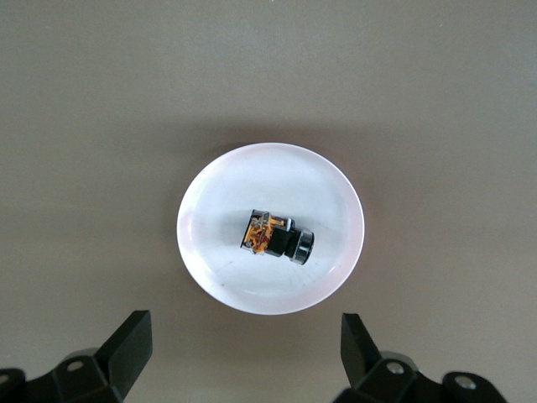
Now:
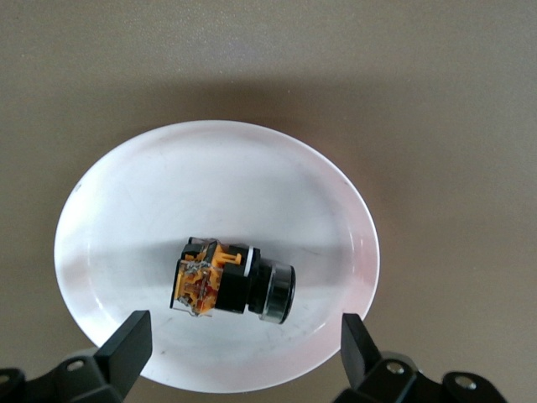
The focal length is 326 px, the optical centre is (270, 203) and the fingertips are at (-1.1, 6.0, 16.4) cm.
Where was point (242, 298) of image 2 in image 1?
[282, 246]
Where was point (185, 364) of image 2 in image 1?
[236, 293]
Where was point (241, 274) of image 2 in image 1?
[284, 229]
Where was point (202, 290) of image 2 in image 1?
[260, 238]
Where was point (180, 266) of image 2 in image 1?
[251, 221]
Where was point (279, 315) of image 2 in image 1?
[302, 259]
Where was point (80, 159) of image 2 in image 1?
[193, 161]
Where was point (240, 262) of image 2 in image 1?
[283, 225]
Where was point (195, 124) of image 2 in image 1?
[268, 144]
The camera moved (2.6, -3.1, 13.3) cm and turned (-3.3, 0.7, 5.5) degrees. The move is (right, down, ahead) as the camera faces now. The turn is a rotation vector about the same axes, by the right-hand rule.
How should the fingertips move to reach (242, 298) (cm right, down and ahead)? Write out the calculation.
In image 1: (282, 246)
Lens distortion: small
Without the rotation = (282, 246) rotated by (3.3, -0.7, -5.5) degrees = (281, 226)
Disparity in y = 226 − 298 = -72 px
Pixels from centre = 226 − 203 = 23 px
Depth = (focal length × move down − pixels from centre × move ahead) ÷ disparity = (326 × (-3.1) − 23 × 13.3) ÷ (-72) = (-1010.6 − 305.9) ÷ (-72) = -1316.5 ÷ (-72) = 18.3 cm
Right of the camera = (x − centre x) × depth ÷ focal length = (242 − 270) × 18.3 ÷ 326 = -1.6 cm
Down from the camera = (y − centre y) × depth ÷ focal length = (298 − 203) × 18.3 ÷ 326 = 5.3 cm
Offset = (right, down, depth) − fingertips = (-1.6, 5.3, 18.3) − (-1.1, 6.0, 16.4) = (-0.5, -0.7, 1.9) cm
Would the fingertips close on that exact spot? no
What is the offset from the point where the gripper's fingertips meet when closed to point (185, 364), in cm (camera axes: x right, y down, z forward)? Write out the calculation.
In image 1: (236, 293)
Lens distortion: small
Without the rotation = (236, 293) rotated by (3.3, -0.7, -5.5) degrees = (240, 276)
Disparity in y = 276 − 364 = -88 px
Pixels from centre = 276 − 203 = 73 px
Depth = (focal length × move down − pixels from centre × move ahead) ÷ disparity = (326 × (-3.1) − 73 × 13.3) ÷ (-88) = (-1010.6 − 970.9) ÷ (-88) = -1981.5 ÷ (-88) = 22.5 cm
Right of the camera ≈ -6.0 cm
Down from the camera ≈ 11.3 cm
Offset = (right, down, depth) − fingertips = (-6.0, 11.3, 22.5) − (-1.1, 6.0, 16.4) = (-4.9, 5.3, 6.1) cm
Would the fingertips close on that exact spot? no
